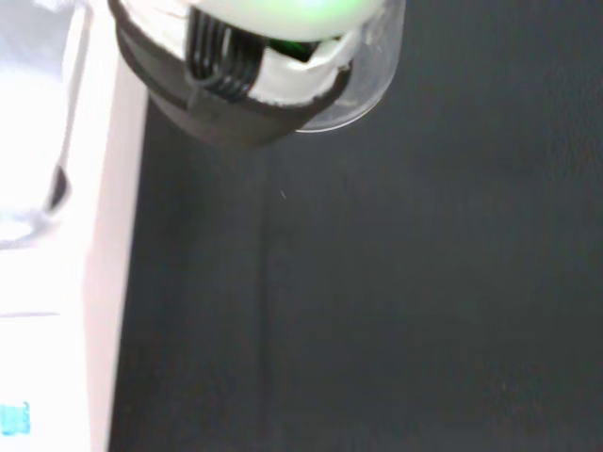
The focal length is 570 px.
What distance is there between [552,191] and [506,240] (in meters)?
0.04

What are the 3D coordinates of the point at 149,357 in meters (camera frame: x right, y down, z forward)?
(-0.073, 0.062, 0.273)

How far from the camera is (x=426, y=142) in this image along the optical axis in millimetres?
316

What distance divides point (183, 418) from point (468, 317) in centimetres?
14.2

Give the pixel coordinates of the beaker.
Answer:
(363, 89)

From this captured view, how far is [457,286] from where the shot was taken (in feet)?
0.94

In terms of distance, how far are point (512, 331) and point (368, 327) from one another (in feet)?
0.22

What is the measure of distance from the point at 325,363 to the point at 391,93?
0.16 metres

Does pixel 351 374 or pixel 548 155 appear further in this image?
pixel 548 155

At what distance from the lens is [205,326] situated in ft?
0.92

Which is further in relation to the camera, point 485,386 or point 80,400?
point 485,386

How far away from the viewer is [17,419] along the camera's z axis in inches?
8.65

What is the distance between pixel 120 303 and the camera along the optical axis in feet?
0.90

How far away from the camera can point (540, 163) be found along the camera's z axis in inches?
12.21

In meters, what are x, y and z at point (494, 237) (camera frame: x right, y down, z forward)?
(0.097, 0.006, 0.295)

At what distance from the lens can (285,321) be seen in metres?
0.28

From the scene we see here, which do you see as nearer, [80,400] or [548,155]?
[80,400]

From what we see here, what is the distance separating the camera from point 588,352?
27.4cm
